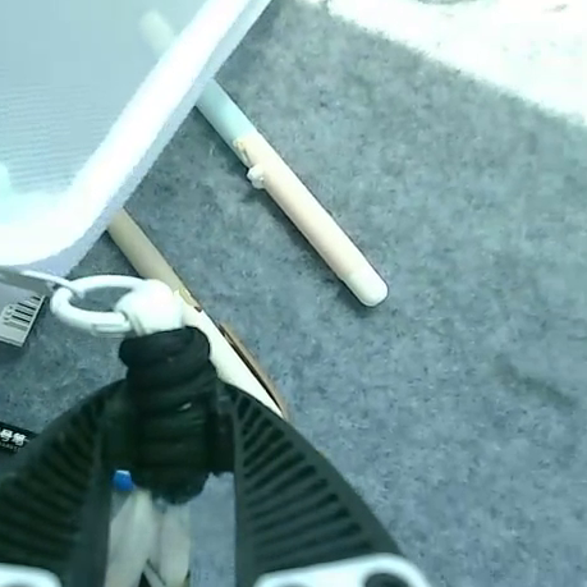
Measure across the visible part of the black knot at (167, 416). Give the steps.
Physical size ≈ 1.5 cm
Edge pixels: (134, 420), (211, 412)
Size in the image = √((211 - 134)² + (420 - 412)²) = 77 px
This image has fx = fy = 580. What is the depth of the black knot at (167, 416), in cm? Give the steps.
Depth = focal length · physical size / size in the image = 580 · 1.5 / 77 = 11.3 cm
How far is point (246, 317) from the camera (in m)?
0.220
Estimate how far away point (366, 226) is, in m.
0.225
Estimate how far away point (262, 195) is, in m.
0.227
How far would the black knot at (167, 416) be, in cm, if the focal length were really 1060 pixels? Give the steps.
Depth = focal length · physical size / size in the image = 1060 · 1.5 / 77 = 20.6 cm
